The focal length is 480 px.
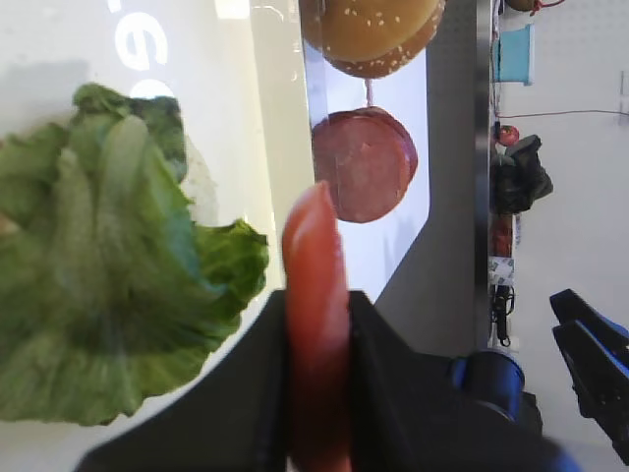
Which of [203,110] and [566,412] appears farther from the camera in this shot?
[566,412]

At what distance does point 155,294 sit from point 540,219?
6.258ft

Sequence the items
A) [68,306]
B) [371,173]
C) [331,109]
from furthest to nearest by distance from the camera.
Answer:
[331,109] → [371,173] → [68,306]

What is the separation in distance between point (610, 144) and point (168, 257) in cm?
189.7

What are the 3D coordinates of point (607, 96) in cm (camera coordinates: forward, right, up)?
(165.6, 99.6, 39.6)

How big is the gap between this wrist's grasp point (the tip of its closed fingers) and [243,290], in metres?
0.052

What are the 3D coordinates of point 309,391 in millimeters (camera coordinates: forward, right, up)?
(96, -1, -35)

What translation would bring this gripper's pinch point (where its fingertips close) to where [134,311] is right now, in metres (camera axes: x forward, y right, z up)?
(0.022, -0.055, -0.001)

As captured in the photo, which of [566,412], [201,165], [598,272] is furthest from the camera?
[566,412]

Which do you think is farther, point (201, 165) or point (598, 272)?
point (598, 272)

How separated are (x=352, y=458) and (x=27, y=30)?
141mm

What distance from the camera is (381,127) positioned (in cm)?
26.8

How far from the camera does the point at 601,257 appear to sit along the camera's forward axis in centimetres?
179.2

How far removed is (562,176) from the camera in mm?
1763

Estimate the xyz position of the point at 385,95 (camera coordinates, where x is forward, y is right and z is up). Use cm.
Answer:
(48.0, 7.0, 11.7)

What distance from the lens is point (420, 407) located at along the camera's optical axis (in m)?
0.067

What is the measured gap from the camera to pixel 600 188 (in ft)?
5.686

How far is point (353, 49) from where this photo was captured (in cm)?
26.8

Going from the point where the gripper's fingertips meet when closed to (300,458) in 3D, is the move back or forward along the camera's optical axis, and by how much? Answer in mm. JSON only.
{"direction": "back", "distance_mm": 22}

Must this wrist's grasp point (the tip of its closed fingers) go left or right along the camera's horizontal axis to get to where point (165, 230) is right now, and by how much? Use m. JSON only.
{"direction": "left", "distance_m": 0.043}

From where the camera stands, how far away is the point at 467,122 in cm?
131.6

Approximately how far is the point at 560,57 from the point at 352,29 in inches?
66.70

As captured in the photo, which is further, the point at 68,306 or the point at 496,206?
the point at 496,206

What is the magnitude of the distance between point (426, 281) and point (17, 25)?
1.435 metres

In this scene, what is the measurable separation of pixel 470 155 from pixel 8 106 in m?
1.313

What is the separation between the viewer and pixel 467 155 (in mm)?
1339

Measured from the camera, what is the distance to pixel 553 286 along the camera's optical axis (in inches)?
74.05
